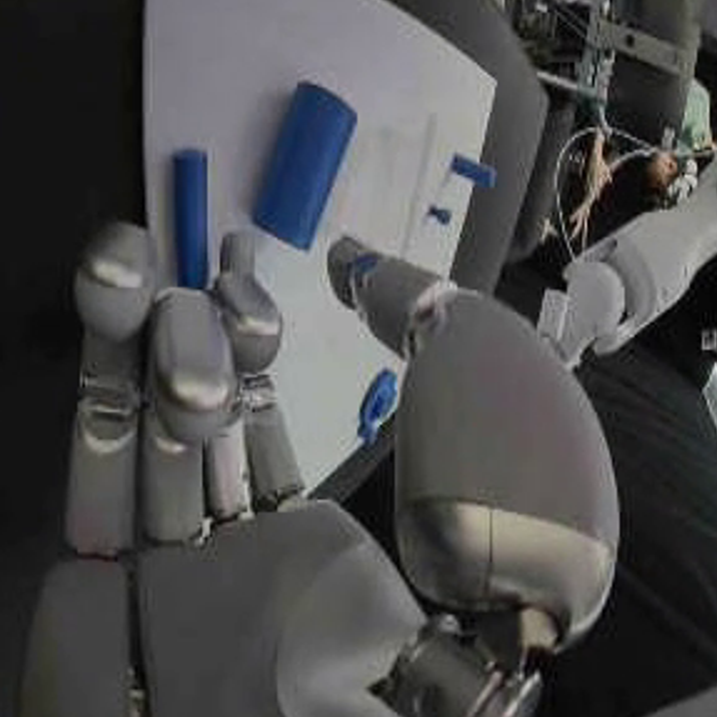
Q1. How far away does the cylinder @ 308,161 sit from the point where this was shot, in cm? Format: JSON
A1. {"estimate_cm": 14.0}

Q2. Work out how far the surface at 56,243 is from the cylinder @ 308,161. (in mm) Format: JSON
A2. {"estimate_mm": 112}

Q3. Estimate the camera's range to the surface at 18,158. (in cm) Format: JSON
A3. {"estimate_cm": 6.6}

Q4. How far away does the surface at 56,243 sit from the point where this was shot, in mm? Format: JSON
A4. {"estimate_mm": 90}

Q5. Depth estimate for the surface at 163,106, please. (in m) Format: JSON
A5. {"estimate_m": 0.098}

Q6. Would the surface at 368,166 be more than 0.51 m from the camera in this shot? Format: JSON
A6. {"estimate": false}

